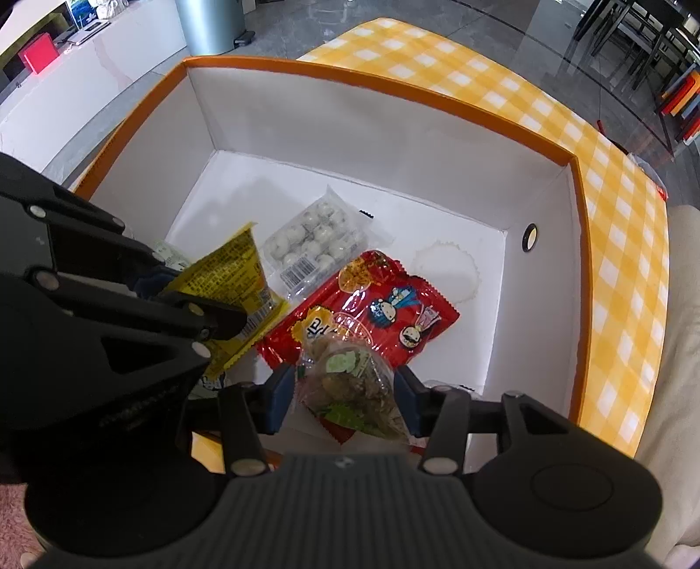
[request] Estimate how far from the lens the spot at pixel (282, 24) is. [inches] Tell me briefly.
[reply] Estimated at 40.1 inches.
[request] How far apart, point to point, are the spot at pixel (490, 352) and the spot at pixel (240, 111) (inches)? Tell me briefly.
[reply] About 10.8 inches.
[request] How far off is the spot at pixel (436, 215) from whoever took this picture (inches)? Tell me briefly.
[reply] Somewhere near 10.6 inches.
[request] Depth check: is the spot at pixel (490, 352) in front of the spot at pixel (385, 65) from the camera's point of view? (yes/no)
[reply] yes
